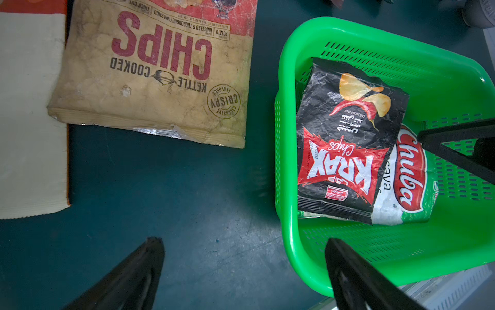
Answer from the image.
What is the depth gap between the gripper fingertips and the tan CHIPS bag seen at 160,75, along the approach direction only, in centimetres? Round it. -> 16 cm
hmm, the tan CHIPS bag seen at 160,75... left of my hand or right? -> left
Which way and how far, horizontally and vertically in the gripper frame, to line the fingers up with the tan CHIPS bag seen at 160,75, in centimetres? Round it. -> left 10 cm, up 7 cm
